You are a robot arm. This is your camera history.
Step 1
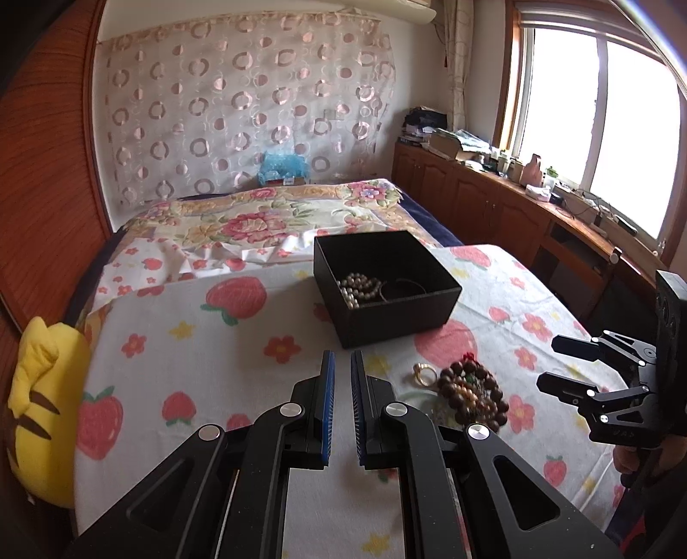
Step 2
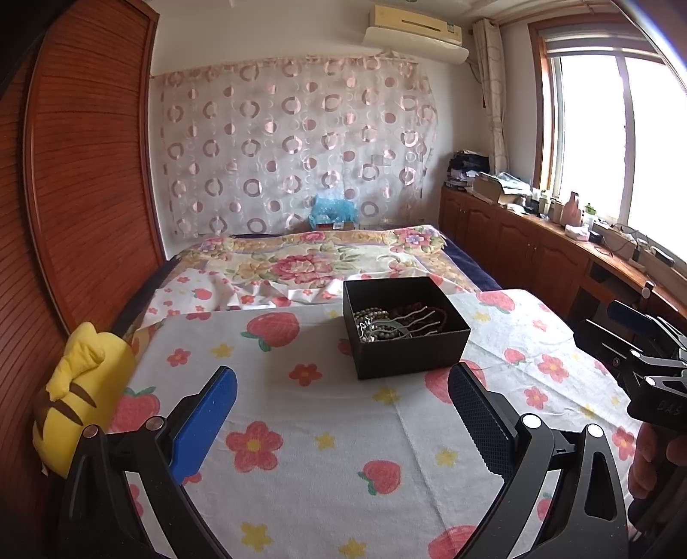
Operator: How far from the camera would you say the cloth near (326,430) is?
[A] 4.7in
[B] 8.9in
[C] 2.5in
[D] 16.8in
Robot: B
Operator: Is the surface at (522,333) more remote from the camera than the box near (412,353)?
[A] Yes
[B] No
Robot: A
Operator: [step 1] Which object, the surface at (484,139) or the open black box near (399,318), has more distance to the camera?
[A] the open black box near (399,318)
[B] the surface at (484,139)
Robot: B
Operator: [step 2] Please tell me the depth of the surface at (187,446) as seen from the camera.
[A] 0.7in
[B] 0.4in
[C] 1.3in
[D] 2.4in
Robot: D
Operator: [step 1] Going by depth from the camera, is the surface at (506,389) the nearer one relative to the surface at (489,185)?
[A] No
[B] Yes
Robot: B
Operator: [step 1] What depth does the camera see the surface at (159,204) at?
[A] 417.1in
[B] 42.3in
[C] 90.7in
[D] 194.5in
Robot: B
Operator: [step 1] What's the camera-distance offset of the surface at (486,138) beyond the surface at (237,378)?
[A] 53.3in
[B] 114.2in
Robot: A
